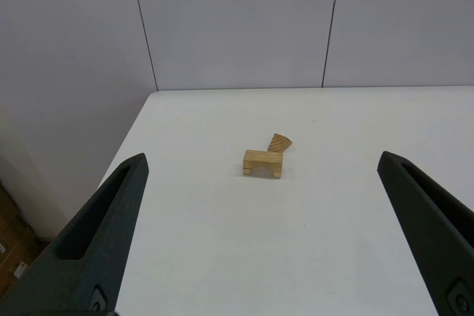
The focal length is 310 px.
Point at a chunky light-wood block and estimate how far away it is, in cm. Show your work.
Location: (258, 158)
Edges: (243, 161), (281, 165)
Apparent span = √((281 − 243)² + (165 − 161)²) = 38 px
True span ≈ 6.0 cm
Distance = focal length × true span ÷ apparent span = 310 × 6.0 ÷ 38 = 48.9 cm
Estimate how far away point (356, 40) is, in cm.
65.7
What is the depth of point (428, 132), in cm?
58.1
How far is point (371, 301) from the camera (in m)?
0.334
